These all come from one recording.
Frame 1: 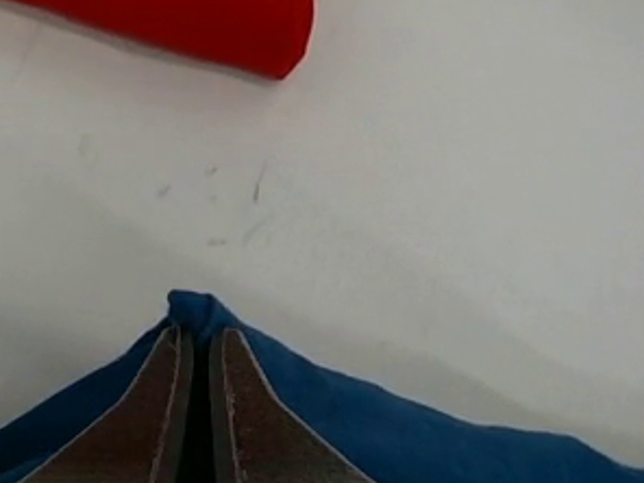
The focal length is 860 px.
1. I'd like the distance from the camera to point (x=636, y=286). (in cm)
38.4 cm.
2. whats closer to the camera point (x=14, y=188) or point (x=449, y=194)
Point (x=14, y=188).
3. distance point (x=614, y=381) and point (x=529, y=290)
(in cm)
4.9 cm.
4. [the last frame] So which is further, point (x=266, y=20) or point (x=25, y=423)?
Point (x=266, y=20).
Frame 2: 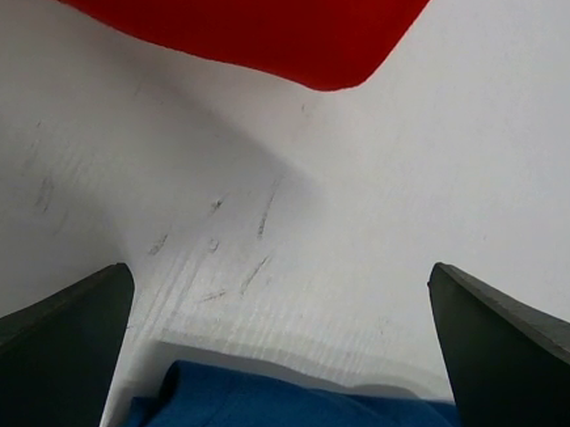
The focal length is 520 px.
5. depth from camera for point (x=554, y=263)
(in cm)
30.3 cm.
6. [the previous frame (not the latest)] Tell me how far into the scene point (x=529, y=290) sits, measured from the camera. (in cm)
36.4 cm.
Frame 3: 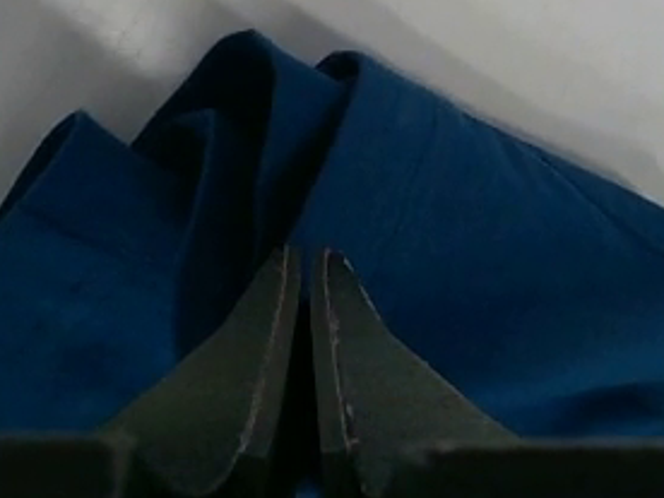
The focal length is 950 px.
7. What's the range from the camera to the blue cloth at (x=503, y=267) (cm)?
22.3 cm.
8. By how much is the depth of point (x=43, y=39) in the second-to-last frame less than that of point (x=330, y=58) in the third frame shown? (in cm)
7.2 cm.
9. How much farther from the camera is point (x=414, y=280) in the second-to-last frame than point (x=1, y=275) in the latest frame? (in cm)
4.9 cm.
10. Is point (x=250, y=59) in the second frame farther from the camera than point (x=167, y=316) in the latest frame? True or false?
False.
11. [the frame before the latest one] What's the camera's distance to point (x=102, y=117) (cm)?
14.0 cm.
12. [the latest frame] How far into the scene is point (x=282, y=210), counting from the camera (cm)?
18.5 cm.
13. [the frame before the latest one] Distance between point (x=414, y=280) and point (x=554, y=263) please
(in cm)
12.4 cm.
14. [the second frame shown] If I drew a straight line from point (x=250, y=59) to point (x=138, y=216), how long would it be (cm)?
5.7 cm.
